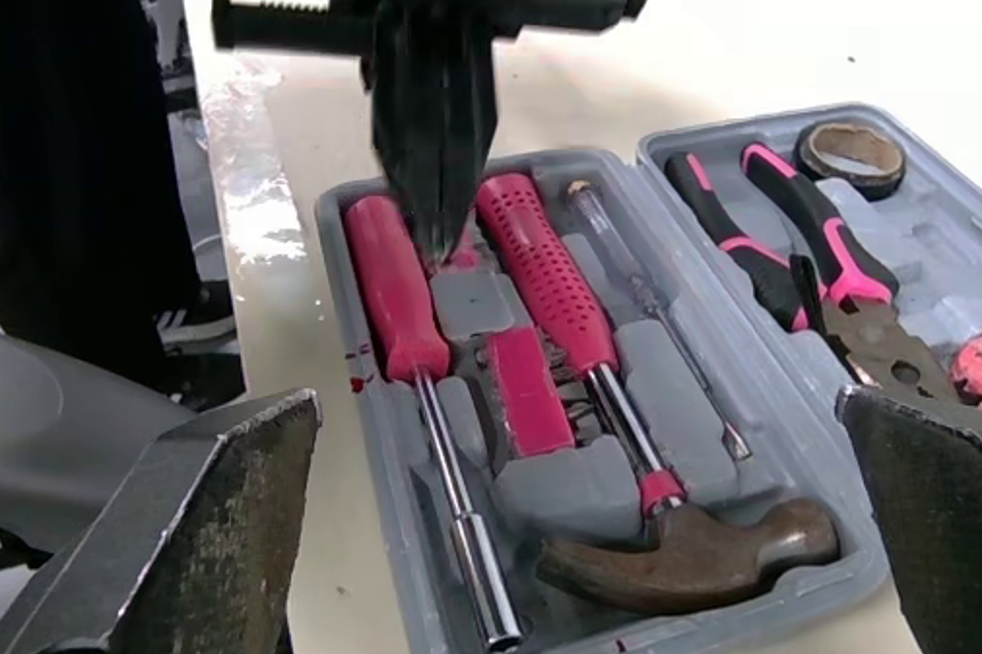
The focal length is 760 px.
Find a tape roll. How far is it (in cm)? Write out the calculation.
Pixel: (847, 148)
Opposite edges: (801, 135), (902, 175)
Apparent span = sqrt((902 - 801)^2 + (175 - 135)^2) = 109 px
Actual span: about 4.3 cm
Depth = focal length * actual span / apparent span = 760 * 4.3 / 109 = 30.0 cm
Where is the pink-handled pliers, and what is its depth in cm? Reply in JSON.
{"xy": [858, 272], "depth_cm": 25.3}
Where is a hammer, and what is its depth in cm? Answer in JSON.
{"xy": [703, 559], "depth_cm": 18.4}
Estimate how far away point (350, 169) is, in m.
0.327
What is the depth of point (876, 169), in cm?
30.9
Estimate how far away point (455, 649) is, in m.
0.177
